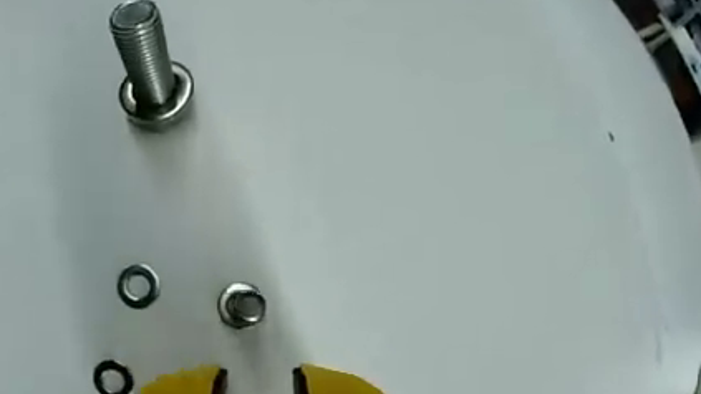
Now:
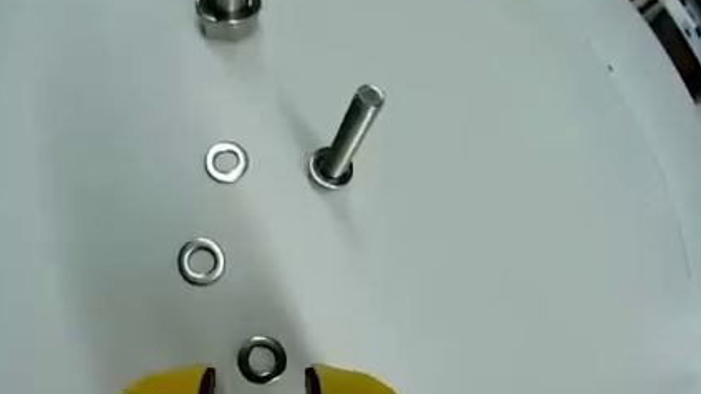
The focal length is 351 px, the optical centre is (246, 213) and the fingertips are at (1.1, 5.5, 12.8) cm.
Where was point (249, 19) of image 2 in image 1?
[176, 110]
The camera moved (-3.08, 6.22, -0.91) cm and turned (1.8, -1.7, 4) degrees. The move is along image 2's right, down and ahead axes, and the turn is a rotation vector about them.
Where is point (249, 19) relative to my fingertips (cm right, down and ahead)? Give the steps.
Match in image 1: (176, 110)
Lens distortion: too large to triangulate
Depth by eye ≈ 16.3 cm
Right of the camera ≈ 0.1 cm
Down from the camera ≈ -10.2 cm
Offset = (right, down, depth) − fingertips = (0.1, -10.2, 16.3) − (1.1, 5.5, 12.8) = (-1.0, -15.7, 3.5) cm
Between the fingers? no
